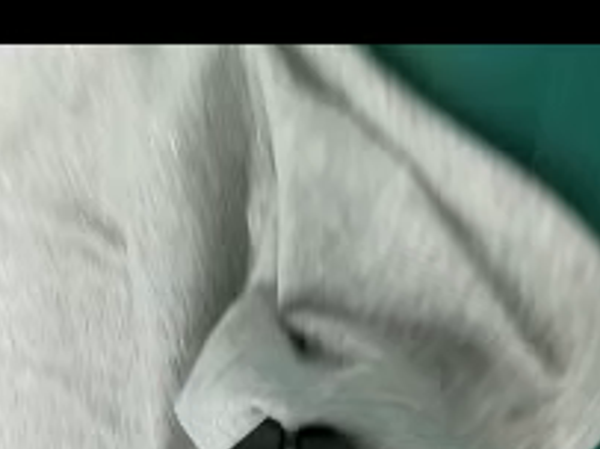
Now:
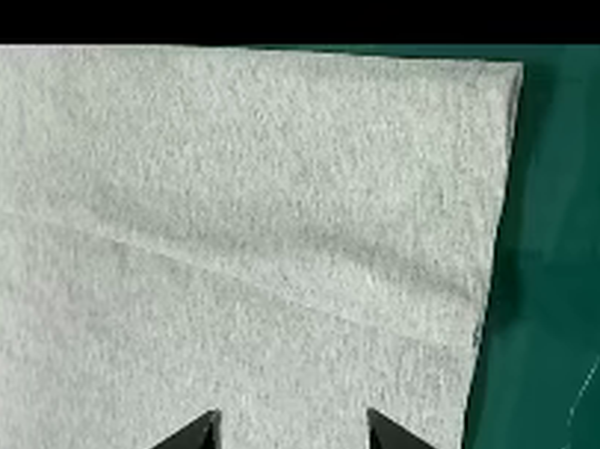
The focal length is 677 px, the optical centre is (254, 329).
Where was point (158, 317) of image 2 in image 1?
out of view
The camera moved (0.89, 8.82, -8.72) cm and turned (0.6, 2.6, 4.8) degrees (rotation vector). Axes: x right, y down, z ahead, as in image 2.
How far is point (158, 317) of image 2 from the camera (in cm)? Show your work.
Match in image 1: out of view, so can't triangulate
Estimated depth ≈ 35.9 cm
